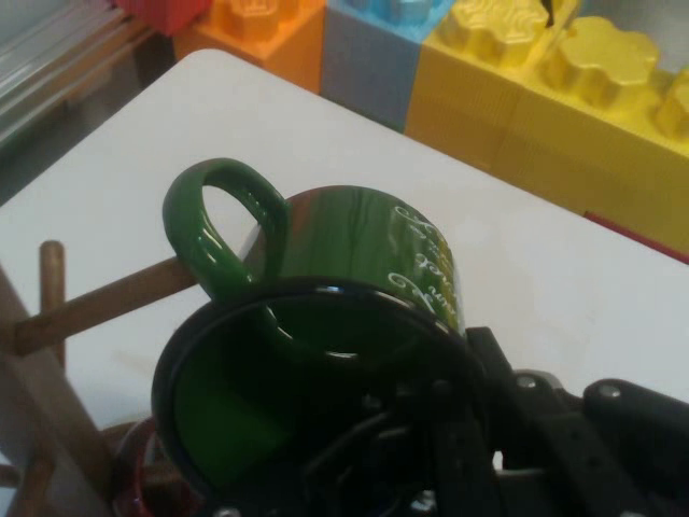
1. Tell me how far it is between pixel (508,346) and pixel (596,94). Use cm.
48.7 centimetres.
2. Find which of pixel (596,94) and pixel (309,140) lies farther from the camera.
Pixel (596,94).
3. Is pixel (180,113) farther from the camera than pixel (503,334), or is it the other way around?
Pixel (180,113).
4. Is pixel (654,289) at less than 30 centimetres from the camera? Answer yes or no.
No.
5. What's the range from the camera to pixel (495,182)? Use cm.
62.0 centimetres.
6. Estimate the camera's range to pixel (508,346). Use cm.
52.0 centimetres.
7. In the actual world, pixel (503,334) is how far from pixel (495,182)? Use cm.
16.4 centimetres.
